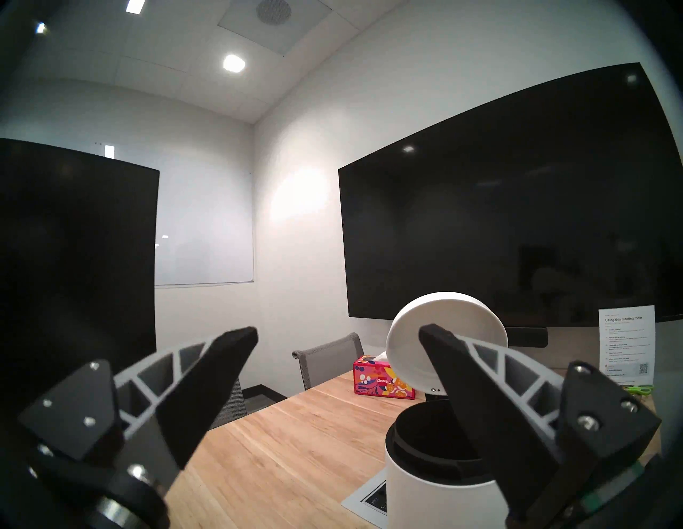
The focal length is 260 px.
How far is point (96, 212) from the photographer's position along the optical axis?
0.230 metres

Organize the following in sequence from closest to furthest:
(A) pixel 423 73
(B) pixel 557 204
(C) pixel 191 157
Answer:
1. (B) pixel 557 204
2. (A) pixel 423 73
3. (C) pixel 191 157

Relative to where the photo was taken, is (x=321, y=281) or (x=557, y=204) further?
(x=321, y=281)

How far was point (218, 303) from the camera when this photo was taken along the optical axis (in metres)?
2.451

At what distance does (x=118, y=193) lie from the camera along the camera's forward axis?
25.0cm

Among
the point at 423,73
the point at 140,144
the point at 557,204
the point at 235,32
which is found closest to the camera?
the point at 557,204

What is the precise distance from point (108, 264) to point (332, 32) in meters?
2.305

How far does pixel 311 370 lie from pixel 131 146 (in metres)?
2.476

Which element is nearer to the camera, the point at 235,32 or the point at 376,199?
the point at 376,199

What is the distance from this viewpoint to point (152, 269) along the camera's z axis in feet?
0.948

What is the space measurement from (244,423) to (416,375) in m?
0.664

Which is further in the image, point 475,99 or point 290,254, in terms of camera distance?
point 290,254

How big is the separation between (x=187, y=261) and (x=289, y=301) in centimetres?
102.5

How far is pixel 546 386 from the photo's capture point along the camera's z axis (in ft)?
0.203

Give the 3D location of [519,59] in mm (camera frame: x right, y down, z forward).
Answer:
(853, -963, 991)

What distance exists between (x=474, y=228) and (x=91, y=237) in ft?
3.939

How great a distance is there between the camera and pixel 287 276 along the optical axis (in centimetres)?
231.5

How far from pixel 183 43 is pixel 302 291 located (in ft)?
7.278

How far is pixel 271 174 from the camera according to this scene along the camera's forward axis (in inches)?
99.71

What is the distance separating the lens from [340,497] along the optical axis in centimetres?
45.2

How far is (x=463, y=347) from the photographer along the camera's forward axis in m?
0.083

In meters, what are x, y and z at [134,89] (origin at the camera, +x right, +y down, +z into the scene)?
(-1.957, -1.659, 2.004)

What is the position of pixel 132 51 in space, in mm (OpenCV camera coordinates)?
(-1667, -1709, 1558)
